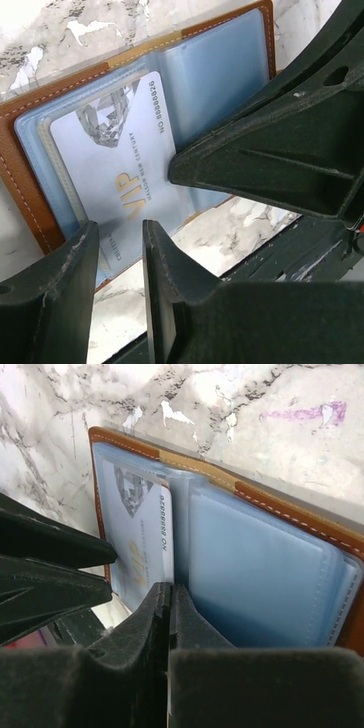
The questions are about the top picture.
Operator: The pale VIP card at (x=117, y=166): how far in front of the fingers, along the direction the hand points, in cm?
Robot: 2.0 centimeters.
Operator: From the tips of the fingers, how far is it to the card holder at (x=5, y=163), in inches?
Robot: Something like 2.2 inches.
